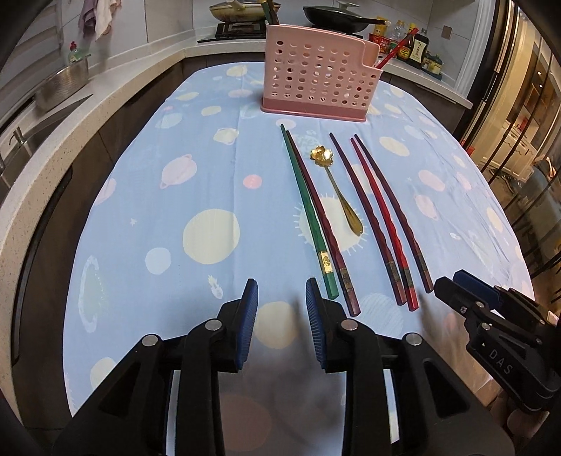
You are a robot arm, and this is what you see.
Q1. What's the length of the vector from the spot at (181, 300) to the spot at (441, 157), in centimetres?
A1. Straight line: 44.8 cm.

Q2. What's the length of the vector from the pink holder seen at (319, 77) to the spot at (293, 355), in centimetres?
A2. Straight line: 33.7 cm.

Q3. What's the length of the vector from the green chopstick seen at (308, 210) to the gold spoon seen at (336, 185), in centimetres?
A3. Straight line: 5.1 cm.

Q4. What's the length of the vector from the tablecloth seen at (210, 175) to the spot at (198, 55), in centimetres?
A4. Straight line: 66.1 cm.

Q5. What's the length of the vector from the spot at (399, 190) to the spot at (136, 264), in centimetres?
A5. Straight line: 29.2 cm.

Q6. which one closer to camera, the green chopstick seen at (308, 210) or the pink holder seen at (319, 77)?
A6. That would be the green chopstick.

